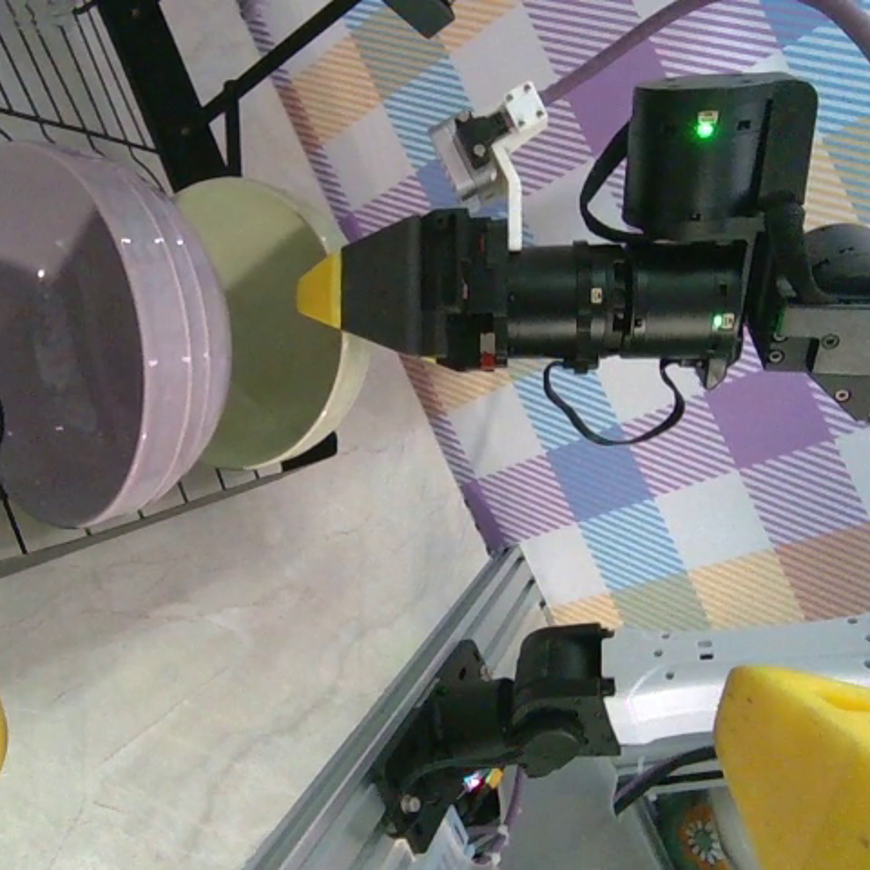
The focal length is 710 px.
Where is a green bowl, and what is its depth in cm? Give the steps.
Position in the image: (274, 309)
Opposite edges: (262, 183), (289, 459)
Span in pixels = sqrt((289 - 262)^2 + (459 - 183)^2) = 277 px
Actual span: about 14.1 cm
Distance = focal length * actual span / span in pixels = 710 * 14.1 / 277 = 36.1 cm
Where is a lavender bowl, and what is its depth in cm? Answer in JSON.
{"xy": [75, 347], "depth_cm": 33.2}
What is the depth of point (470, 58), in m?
0.76
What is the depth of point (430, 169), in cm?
79.9
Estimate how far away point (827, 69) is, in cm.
61.6
